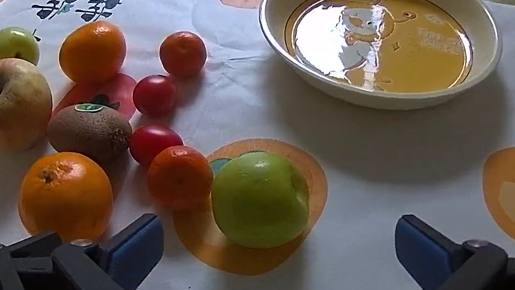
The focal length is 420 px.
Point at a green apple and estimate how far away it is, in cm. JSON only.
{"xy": [261, 198], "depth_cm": 20.4}
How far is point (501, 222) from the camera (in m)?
0.231
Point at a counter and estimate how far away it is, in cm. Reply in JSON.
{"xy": [381, 280], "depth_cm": 21.5}
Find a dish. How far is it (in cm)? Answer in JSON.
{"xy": [379, 33], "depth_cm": 34.5}
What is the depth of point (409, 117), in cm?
28.9
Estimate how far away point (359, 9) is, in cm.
36.9
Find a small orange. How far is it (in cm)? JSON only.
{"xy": [179, 178], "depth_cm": 23.2}
